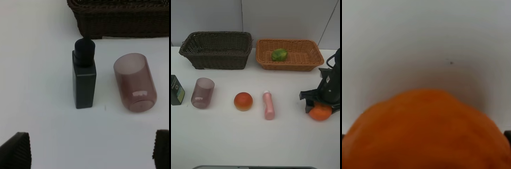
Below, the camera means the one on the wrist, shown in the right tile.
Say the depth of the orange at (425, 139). 8.4 cm
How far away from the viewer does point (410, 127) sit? 8.6 cm
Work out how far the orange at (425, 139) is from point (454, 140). 1.0 cm
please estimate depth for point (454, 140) 8.5 cm
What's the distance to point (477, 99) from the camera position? 12.7 cm
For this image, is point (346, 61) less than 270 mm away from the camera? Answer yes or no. yes
